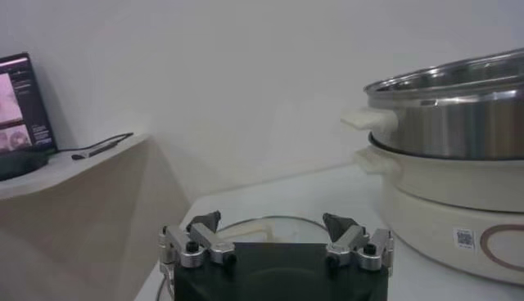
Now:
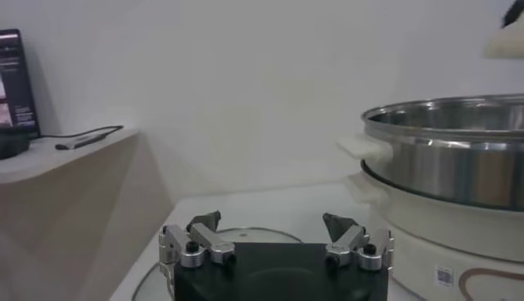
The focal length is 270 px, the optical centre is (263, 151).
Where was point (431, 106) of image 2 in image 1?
[437, 73]
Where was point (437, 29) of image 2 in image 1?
out of view
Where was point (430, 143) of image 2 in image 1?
[436, 103]
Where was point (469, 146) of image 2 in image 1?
[477, 99]
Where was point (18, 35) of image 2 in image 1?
[27, 58]
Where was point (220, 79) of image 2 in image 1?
[222, 75]
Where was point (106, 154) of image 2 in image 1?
[121, 162]
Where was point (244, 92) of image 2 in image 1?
[246, 84]
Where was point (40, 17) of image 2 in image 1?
[44, 38]
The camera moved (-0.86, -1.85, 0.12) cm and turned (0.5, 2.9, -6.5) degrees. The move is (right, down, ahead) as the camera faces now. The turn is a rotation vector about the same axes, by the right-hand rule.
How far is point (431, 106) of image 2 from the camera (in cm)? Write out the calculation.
Match in image 1: (437, 73)
Lens distortion: small
With the camera's turn undone = (437, 73) rotated by (-0.5, -2.9, 6.5) degrees = (425, 97)
Shift in y = 97 - 106 = -9 px, too small to triangulate
Depth by eye: about 46.0 cm
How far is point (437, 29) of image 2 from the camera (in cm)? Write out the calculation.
Match in image 1: out of view, so can't triangulate
Depth by eye: about 61.9 cm
